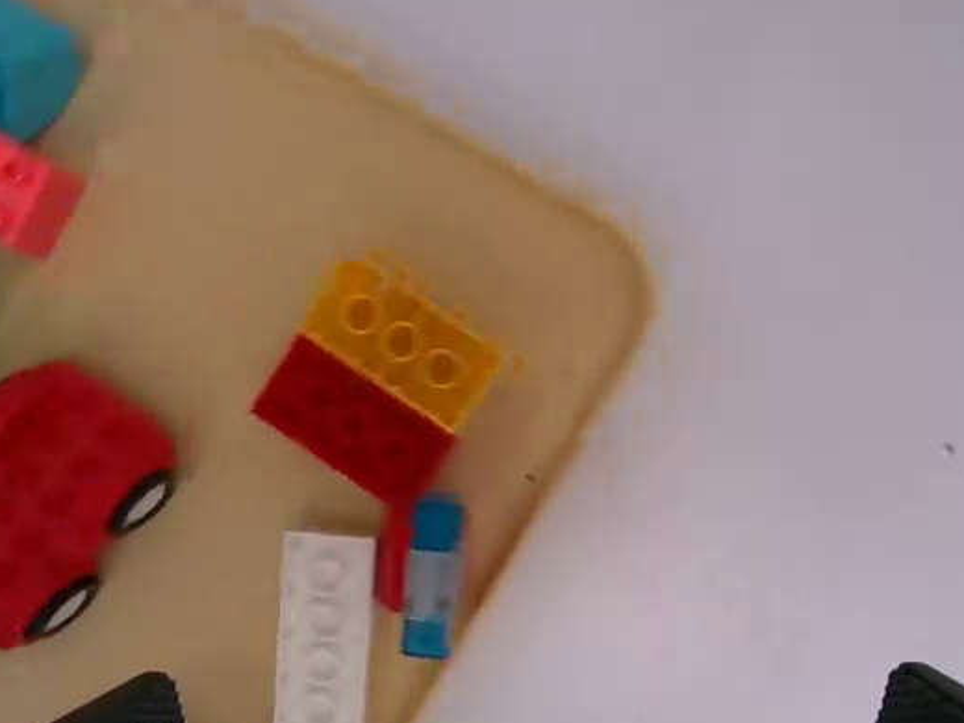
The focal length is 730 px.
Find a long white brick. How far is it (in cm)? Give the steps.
Pixel: (323, 666)
Edges: (277, 666), (368, 670)
Size in pixels = √((368 - 277)² + (670 - 666)²) = 91 px
Real size ≈ 3.2 cm
Distance from the camera = focal length × real size / size in pixels = 730 × 3.2 / 91 = 25.7 cm
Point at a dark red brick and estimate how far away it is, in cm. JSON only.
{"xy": [355, 418], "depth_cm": 24.5}
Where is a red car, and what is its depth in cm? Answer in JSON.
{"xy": [52, 495], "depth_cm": 24.7}
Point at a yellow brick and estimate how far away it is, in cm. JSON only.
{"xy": [406, 342], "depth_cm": 24.5}
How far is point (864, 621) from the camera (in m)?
0.27
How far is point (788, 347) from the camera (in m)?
0.26
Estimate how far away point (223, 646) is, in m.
0.27
